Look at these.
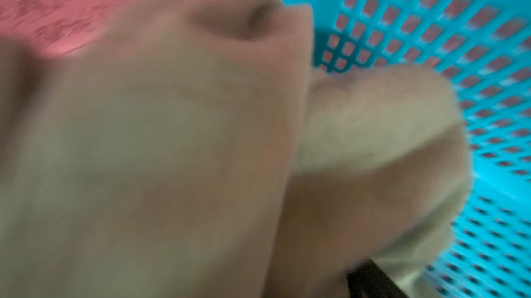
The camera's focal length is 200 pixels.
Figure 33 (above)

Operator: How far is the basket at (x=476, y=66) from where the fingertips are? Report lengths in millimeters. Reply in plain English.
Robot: About 137 mm straight-line.
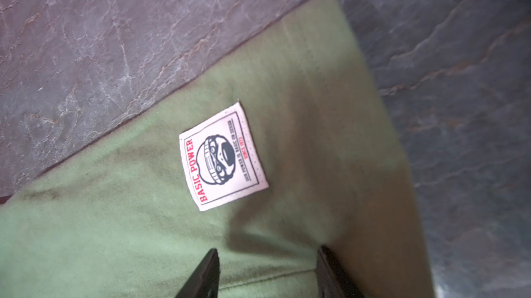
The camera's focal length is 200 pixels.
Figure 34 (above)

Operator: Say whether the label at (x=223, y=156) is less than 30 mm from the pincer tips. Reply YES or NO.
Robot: NO
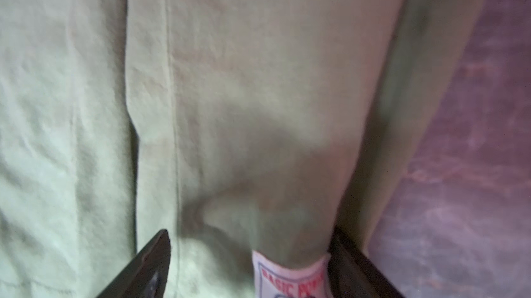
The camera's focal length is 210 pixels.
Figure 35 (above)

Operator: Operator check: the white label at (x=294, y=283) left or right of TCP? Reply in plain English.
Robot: Going by the photo, right.
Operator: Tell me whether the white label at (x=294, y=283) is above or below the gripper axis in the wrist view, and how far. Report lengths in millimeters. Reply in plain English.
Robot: 1 mm down.
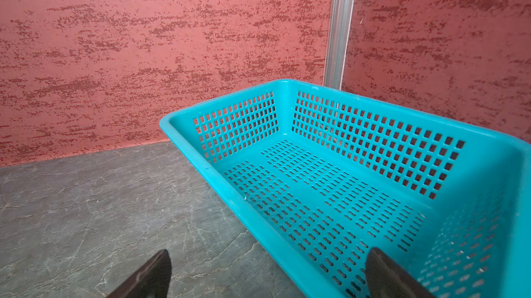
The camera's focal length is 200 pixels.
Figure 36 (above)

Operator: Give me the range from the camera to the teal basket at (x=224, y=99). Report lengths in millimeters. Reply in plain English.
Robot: Approximately 329 mm.
